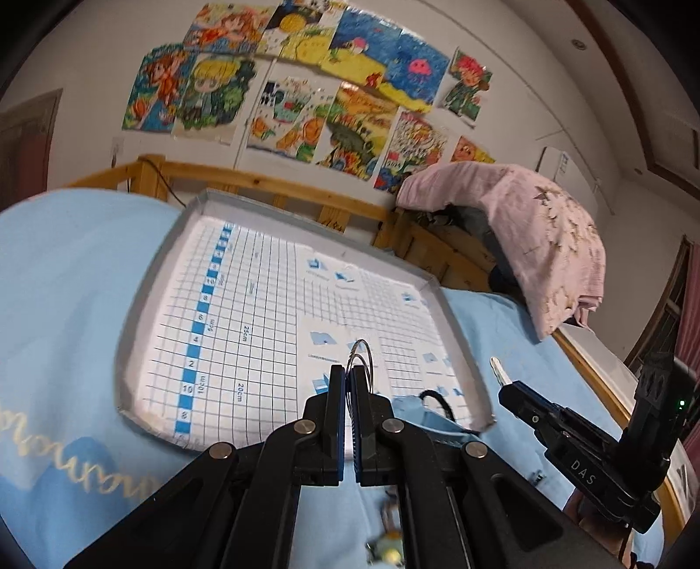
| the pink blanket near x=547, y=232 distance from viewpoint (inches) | 18.8 |
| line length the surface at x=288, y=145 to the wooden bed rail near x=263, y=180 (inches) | 6.5 |
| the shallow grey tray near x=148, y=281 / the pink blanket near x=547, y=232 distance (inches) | 27.7 |
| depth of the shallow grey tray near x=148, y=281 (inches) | 6.3 |
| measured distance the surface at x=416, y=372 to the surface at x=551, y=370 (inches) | 12.5 |
